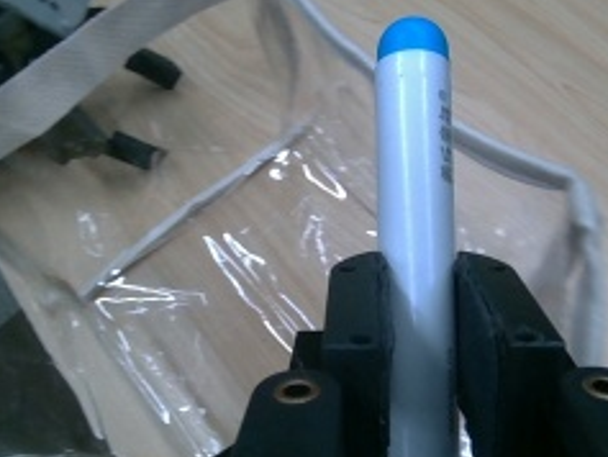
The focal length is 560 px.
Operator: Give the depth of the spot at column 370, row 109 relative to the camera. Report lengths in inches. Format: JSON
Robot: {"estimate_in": 17.3}
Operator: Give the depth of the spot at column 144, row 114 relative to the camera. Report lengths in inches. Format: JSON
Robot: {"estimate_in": 18.4}
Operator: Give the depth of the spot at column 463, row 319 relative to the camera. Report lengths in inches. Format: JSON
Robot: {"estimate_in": 3.8}
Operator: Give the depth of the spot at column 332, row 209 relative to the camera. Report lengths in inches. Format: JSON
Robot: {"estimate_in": 15.7}
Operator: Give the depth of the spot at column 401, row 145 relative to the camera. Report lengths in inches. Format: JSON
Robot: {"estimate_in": 4.6}
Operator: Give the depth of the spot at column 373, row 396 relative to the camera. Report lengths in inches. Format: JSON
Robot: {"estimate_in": 3.0}
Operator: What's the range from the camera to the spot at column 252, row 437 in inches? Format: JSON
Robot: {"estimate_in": 2.5}
